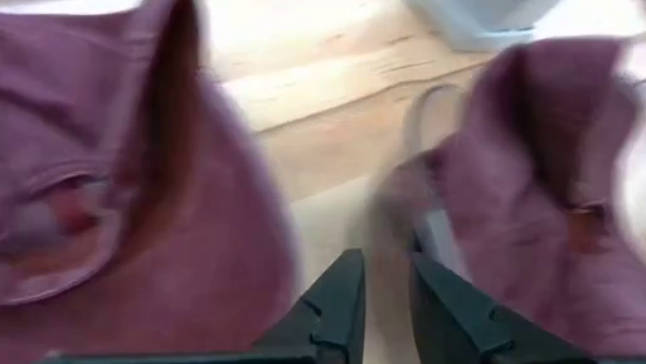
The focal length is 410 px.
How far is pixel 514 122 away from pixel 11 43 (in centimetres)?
24.7

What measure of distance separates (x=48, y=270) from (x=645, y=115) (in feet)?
1.620

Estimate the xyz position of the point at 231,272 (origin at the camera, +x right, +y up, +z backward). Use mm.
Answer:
(-43, -43, -197)

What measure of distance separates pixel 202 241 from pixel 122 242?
0.034 metres

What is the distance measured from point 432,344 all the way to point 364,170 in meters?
0.189

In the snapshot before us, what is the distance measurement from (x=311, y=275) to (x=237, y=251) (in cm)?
5.1

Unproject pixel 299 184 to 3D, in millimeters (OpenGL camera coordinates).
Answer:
(-14, -2, -249)

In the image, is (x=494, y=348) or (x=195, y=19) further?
(x=195, y=19)

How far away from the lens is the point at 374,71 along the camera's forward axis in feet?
0.990

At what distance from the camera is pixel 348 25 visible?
12.27 inches

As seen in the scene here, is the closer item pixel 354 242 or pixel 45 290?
pixel 45 290

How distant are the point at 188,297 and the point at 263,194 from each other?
63 mm

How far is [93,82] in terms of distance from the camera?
219mm

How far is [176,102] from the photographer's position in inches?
7.95

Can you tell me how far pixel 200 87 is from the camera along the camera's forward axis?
0.199 m

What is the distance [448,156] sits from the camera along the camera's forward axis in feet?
0.607

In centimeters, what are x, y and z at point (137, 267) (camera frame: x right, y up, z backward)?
(-8.6, -4.0, -19.5)

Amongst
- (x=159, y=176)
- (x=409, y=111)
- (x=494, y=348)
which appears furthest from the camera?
(x=409, y=111)

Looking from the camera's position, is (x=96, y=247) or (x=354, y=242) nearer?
(x=96, y=247)

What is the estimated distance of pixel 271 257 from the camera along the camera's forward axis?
0.188 m

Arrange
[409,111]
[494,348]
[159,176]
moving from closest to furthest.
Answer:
1. [494,348]
2. [159,176]
3. [409,111]

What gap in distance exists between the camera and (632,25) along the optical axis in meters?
0.441

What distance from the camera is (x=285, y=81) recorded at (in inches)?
10.85
